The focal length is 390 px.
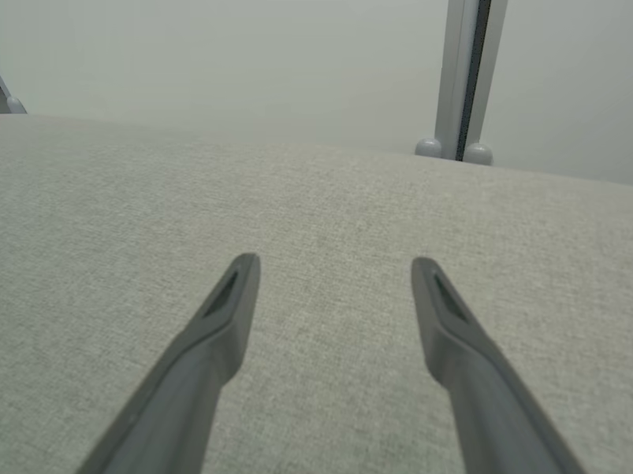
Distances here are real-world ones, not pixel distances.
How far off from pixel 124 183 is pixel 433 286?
26.2 centimetres

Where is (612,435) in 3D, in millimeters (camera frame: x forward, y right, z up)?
(117, 99, -66)

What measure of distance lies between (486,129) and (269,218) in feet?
1.358

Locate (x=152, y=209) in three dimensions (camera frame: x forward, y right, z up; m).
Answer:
(0.252, -0.104, 0.017)

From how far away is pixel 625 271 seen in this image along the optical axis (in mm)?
178

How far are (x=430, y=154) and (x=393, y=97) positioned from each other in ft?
0.326

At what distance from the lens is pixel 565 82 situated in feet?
1.463

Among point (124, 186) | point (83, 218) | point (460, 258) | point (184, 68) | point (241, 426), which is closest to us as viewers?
point (241, 426)

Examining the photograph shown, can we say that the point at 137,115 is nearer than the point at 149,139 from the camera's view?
No

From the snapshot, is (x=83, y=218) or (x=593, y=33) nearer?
(x=83, y=218)

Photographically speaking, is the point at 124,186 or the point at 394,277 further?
the point at 124,186

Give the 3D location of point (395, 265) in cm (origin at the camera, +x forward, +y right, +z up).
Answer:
(19.2, 4.0, -1.4)

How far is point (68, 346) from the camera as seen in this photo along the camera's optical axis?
169 millimetres

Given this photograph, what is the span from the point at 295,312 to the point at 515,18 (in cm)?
45.8

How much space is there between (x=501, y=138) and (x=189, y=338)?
54.7 centimetres

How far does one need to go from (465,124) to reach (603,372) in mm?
473

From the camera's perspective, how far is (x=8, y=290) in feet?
0.660

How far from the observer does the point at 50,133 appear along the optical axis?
404 mm

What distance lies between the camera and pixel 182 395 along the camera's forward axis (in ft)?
0.221

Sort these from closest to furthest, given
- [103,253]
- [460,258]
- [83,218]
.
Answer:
[460,258]
[103,253]
[83,218]

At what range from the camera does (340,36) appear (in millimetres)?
528

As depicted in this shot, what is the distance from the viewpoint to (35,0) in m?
0.725

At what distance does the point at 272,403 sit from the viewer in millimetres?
139
